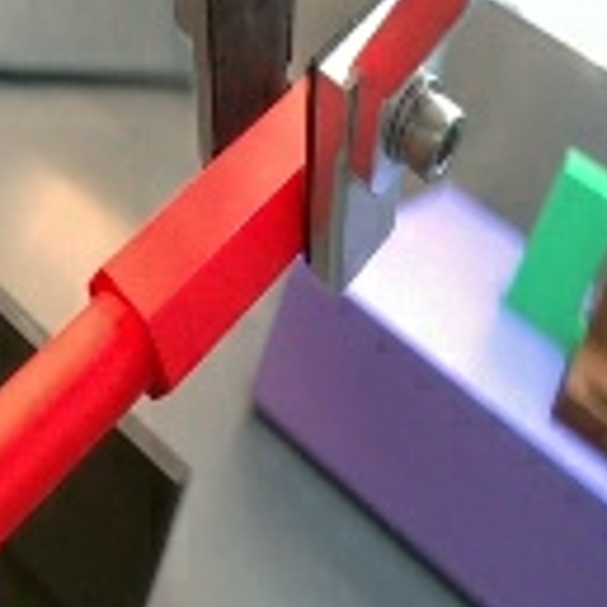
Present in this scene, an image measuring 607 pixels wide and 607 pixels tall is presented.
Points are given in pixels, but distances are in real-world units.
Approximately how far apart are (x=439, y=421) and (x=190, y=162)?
26.7 centimetres

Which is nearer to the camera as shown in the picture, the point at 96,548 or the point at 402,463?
the point at 96,548

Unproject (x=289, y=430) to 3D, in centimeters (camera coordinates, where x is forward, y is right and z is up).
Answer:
(28.3, -0.6, -3.7)

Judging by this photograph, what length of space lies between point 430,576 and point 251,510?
0.069 meters

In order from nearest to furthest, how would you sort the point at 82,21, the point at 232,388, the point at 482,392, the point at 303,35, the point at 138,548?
1. the point at 138,548
2. the point at 482,392
3. the point at 232,388
4. the point at 82,21
5. the point at 303,35

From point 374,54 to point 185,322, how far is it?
4.5 cm

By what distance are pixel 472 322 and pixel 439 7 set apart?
0.202 metres

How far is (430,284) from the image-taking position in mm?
314

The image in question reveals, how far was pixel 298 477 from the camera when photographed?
0.890 feet

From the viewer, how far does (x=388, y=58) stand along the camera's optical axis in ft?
0.378

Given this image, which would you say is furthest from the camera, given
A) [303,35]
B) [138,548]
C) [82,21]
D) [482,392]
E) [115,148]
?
[303,35]

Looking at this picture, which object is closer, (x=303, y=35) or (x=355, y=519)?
(x=355, y=519)

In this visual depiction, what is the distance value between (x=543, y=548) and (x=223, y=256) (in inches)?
6.52

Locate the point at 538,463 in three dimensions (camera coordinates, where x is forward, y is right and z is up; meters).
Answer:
(0.245, 0.077, -0.040)

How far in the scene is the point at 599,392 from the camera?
28.0 cm

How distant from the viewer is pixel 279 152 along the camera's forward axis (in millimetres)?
137

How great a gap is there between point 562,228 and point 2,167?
25.7 cm

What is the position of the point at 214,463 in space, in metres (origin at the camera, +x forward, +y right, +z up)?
(0.254, -0.031, -0.042)

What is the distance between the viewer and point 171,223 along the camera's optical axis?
12.9 centimetres

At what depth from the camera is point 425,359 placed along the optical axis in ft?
0.841

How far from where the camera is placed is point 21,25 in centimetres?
44.0

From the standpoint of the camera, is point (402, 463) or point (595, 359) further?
point (595, 359)

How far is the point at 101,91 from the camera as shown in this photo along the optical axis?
0.493 meters
